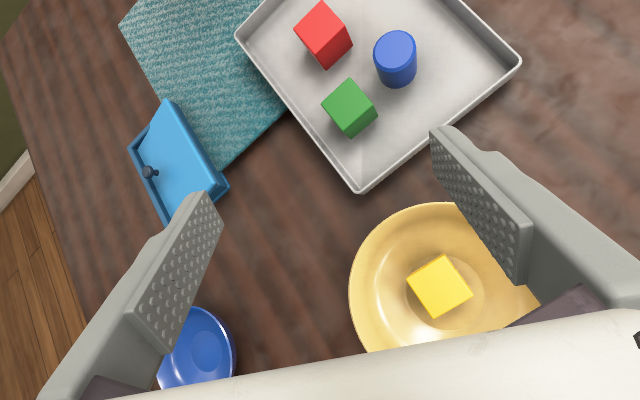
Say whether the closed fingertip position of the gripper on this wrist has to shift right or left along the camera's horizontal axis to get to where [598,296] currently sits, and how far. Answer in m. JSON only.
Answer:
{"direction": "right", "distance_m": 0.053}

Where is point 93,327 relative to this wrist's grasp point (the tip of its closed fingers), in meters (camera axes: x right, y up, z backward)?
(-0.061, -0.044, 0.060)

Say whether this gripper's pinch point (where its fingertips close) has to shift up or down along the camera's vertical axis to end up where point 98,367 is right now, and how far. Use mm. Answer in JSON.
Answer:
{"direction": "down", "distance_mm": 51}

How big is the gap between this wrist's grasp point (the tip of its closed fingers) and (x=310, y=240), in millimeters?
254

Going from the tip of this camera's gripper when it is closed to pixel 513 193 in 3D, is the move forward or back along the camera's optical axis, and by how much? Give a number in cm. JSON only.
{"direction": "back", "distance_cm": 6.3}

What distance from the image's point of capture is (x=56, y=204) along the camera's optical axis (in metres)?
0.599

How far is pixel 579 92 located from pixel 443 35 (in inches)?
5.77

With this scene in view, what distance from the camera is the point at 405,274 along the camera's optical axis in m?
0.338

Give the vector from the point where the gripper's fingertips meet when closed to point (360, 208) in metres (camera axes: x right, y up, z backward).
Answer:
(0.050, -0.019, -0.227)

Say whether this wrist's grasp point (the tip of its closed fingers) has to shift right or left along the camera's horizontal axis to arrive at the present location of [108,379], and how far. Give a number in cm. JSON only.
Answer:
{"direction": "left", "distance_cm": 5.0}

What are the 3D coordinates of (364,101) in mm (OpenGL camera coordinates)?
(47, 104, -328)

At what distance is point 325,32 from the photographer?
1.124ft

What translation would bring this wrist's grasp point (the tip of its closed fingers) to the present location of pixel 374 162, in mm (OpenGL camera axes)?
(65, 35, -220)

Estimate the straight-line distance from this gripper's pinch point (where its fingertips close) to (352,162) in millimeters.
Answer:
235

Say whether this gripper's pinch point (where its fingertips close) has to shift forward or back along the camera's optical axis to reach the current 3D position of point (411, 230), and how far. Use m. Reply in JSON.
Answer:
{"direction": "forward", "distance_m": 0.184}

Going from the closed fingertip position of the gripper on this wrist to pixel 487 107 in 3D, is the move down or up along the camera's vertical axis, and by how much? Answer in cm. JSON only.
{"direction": "up", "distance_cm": 9.1}

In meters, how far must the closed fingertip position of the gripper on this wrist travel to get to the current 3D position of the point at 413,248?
0.222

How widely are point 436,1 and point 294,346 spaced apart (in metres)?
0.438

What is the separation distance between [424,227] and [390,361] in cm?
30.0

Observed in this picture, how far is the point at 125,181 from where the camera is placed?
21.00 inches
